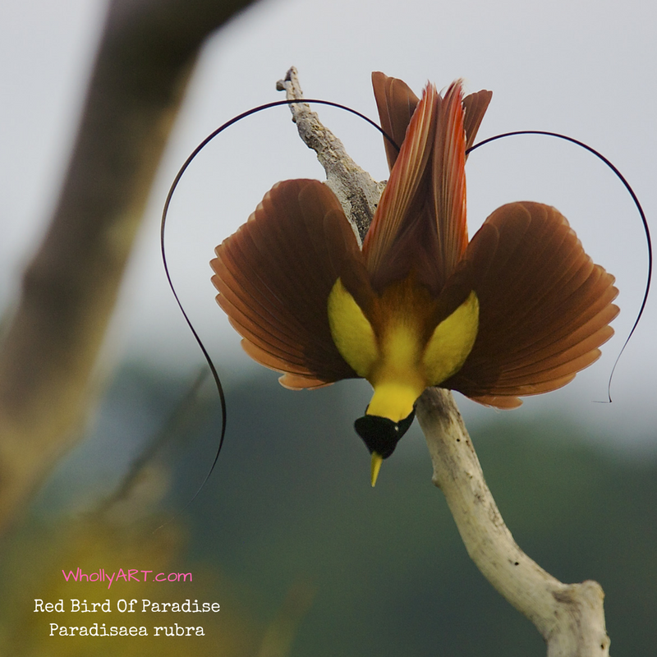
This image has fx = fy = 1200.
The bare tree branch near x=333, y=160 is at a depth of 93 cm.
